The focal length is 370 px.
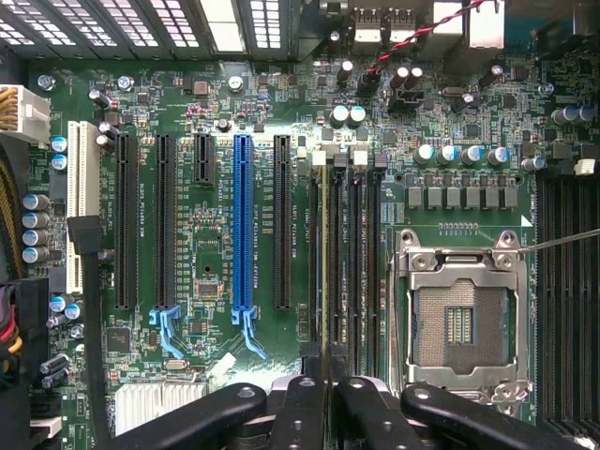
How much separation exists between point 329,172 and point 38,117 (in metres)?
0.150

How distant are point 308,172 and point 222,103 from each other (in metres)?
0.059

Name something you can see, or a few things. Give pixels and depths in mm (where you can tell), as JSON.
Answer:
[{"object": "empty CPU socket", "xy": [458, 318], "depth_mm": 198}, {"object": "ram", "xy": [326, 273]}]

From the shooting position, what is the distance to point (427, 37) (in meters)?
0.179

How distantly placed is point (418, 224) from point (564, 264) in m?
0.083

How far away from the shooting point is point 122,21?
162mm

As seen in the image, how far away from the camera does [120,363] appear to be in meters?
0.195

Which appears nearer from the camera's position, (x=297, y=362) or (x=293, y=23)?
(x=293, y=23)

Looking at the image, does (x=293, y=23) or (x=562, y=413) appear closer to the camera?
(x=293, y=23)

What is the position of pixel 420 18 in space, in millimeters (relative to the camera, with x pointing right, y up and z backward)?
(61, 107, -184)

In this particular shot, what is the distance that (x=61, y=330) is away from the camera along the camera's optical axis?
0.194 metres

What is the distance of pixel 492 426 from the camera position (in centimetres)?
8.6

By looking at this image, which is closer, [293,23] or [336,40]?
[293,23]

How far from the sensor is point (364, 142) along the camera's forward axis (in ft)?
0.656

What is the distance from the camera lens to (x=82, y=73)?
19.6 cm

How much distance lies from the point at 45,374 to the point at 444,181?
0.233 meters

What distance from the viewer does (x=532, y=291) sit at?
7.93 inches

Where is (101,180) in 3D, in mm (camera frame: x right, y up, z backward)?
(-105, 26, -195)
